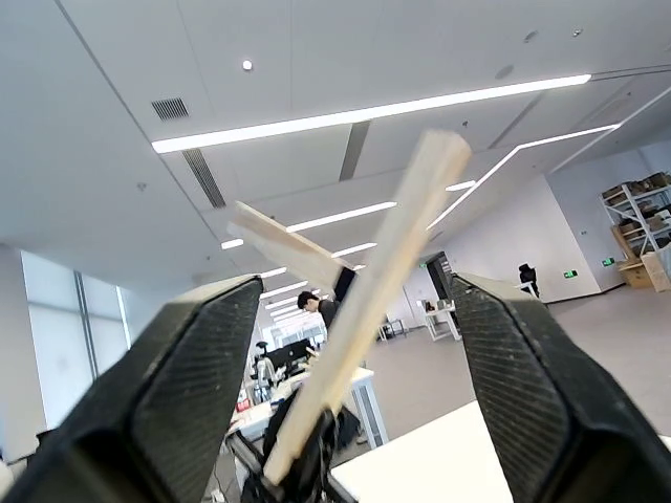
**Question:** Is the separation between point (154, 428) and the camera under 0.13 metres? Reply YES or NO.
**Answer:** YES

**Question:** Would you say point (209, 291) sits under 0.036 metres away from the camera? Reply YES or NO.
**Answer:** NO

**Question:** Given 0.2 metres, is point (475, 376) nearer the camera than that? Reply YES or NO.
**Answer:** YES

**Question:** What's the distance from my viewpoint to point (180, 395)? Measure in m.
**Answer:** 0.065 metres

**Question:** what depth is point (175, 375) at
Measure in m.
**Answer:** 0.064 metres

**Question:** How far away from the viewer does point (518, 359) sit? Measure in m.
**Answer:** 0.066 metres

**Question:** Give me the direct distance from point (154, 428) to point (180, 395). Measure in m.
**Answer:** 0.008 metres

**Question:** Camera distance of point (176, 333)? Measure in m.
**Answer:** 0.066 metres

